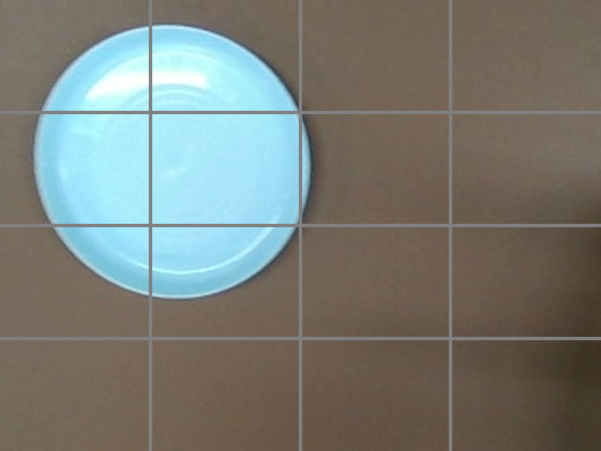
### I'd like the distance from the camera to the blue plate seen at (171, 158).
Roughly 51.5cm

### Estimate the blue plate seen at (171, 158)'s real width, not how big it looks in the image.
Roughly 18.8cm

